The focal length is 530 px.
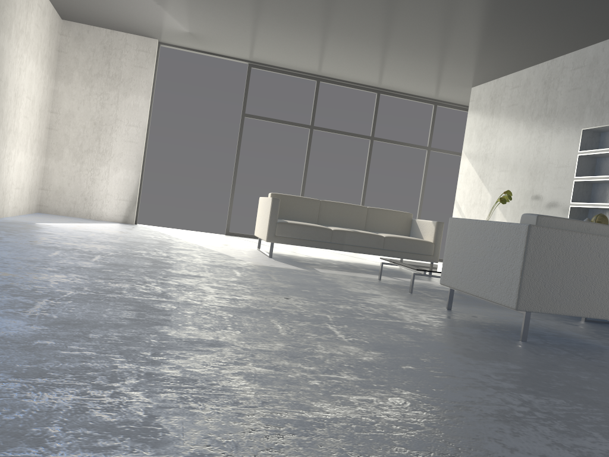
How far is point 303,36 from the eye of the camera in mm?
6105

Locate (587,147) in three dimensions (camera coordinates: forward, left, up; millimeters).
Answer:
(5158, -2766, 788)

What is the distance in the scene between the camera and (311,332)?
221 centimetres

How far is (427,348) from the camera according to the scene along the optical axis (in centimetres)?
222

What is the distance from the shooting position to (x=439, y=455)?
3.89ft

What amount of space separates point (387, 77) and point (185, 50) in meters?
2.83

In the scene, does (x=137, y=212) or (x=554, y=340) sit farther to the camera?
(x=137, y=212)

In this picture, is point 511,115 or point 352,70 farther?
point 352,70

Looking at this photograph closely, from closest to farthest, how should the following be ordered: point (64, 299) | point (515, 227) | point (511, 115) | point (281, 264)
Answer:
1. point (64, 299)
2. point (515, 227)
3. point (281, 264)
4. point (511, 115)

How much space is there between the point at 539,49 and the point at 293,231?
3.18m

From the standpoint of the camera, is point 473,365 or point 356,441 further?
point 473,365

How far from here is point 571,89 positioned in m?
5.36

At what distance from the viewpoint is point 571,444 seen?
1.36m

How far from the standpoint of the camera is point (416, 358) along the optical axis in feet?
6.67

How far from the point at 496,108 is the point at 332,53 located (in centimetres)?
217

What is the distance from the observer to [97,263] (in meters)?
3.27

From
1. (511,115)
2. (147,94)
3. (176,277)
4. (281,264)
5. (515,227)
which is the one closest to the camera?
(515,227)

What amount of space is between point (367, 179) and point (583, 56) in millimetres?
3476

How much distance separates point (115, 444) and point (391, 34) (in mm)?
5392

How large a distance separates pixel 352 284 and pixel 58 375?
9.42 ft

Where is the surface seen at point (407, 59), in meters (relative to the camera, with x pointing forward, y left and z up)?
(6.42, -1.26, 2.05)

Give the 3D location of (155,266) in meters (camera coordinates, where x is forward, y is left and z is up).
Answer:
(3.49, 0.99, -0.25)

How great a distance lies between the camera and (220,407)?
4.20 feet
